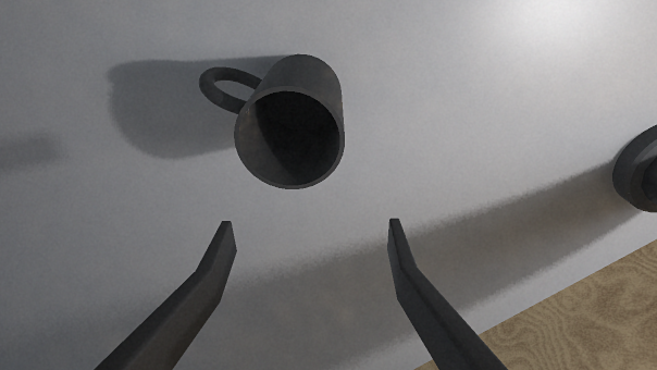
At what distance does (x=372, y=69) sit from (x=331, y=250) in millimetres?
198

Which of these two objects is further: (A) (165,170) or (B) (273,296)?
(B) (273,296)

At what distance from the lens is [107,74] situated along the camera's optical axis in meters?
0.32

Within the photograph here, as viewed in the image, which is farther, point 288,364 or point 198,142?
point 288,364

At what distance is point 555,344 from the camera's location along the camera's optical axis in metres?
0.40

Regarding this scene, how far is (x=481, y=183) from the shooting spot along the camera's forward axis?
0.36 meters

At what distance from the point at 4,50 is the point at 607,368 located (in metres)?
0.61

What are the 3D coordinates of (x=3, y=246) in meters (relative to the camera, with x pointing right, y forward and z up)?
(-0.356, 0.409, -0.067)

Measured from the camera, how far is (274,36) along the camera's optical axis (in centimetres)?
30.1

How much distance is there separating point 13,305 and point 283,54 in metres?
0.45

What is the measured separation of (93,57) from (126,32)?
0.127ft

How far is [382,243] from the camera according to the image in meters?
0.40

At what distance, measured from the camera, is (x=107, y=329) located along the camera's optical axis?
47.2cm

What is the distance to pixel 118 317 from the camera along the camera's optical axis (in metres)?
0.46

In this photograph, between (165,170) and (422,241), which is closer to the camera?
(165,170)

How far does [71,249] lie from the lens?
1.346 feet

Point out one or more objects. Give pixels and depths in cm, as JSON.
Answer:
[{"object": "mug", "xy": [285, 121], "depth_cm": 33.1}]

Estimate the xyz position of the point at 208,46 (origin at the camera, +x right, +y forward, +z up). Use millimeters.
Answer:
(-99, 305, 114)
